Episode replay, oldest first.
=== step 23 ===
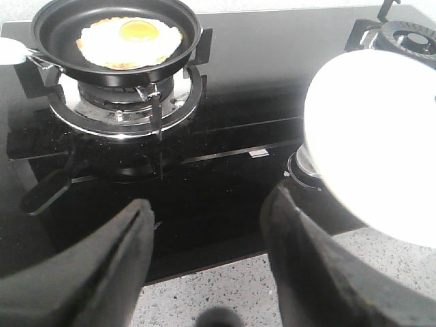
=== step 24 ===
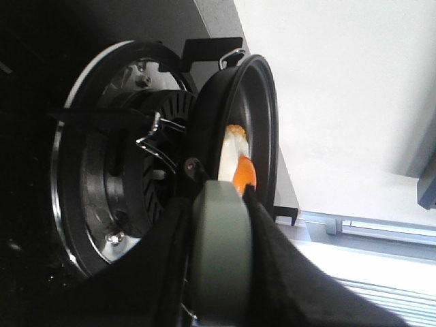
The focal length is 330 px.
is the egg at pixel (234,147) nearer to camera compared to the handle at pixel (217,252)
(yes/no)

no

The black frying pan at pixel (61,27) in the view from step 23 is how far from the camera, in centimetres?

35.4 cm

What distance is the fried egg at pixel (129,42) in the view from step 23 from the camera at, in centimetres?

34.3 cm

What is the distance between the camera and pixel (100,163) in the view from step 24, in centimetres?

20.0 cm

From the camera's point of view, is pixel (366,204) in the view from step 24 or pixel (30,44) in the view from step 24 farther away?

pixel (366,204) in the view from step 24

